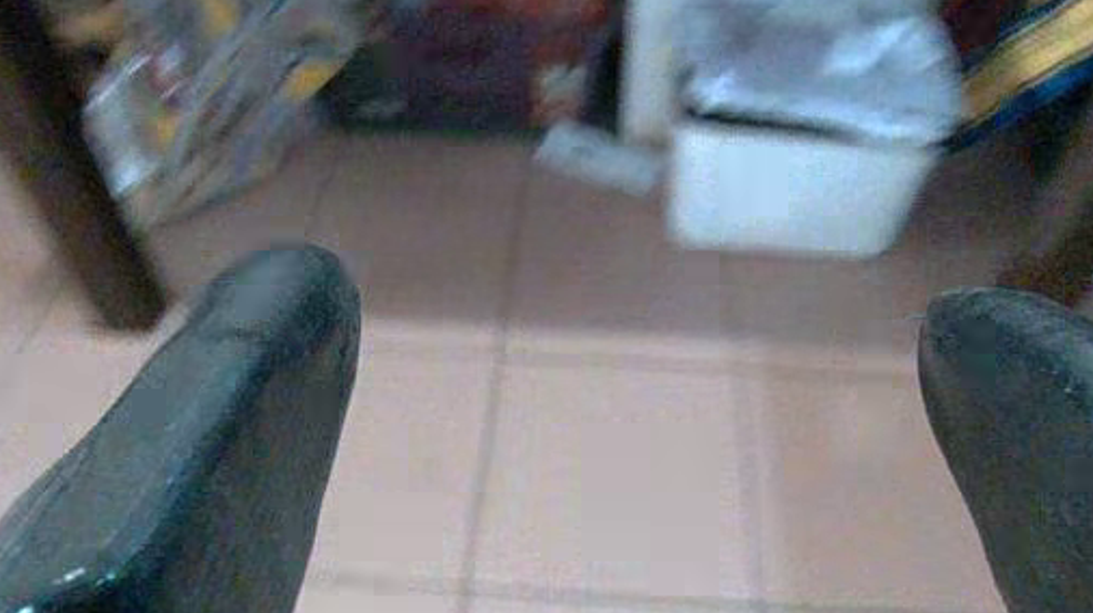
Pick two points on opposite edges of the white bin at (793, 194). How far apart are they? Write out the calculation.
True size ≈ 28.7 cm
Edge pixels: (670, 180), (911, 208)
Size in the image = √((911 − 670)² + (208 − 180)²) = 243 px
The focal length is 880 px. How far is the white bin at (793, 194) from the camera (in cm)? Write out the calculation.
Depth = focal length × true size / size in the image = 880 × 28.7 / 243 = 103.9 cm
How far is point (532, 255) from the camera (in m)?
1.111
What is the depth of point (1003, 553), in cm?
8.6
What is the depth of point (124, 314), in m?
0.981
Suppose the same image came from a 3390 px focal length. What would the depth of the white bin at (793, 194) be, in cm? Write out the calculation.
Depth = focal length × true size / size in the image = 3390 × 28.7 / 243 = 400.4 cm
